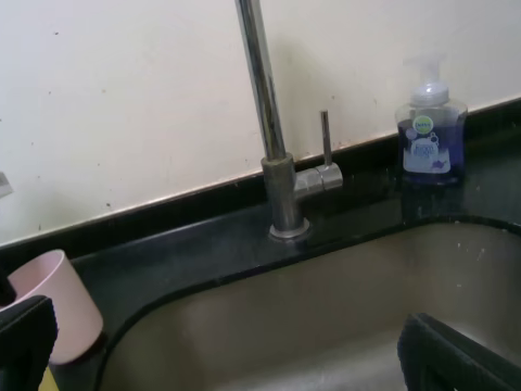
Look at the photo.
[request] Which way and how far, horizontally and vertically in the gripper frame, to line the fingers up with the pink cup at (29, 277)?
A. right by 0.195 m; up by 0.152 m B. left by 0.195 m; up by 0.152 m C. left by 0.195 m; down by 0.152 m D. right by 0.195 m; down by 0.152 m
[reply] C.
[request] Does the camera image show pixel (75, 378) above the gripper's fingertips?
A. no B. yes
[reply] A.
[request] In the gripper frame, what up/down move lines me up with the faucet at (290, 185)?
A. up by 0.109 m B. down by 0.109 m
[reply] B.
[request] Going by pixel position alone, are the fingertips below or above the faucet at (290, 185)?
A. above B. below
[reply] B.
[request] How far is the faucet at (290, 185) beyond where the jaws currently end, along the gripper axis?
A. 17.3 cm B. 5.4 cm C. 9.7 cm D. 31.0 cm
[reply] D.
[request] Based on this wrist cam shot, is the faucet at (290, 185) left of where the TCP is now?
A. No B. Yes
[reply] A.
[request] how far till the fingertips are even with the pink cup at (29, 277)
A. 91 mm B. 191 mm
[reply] B.
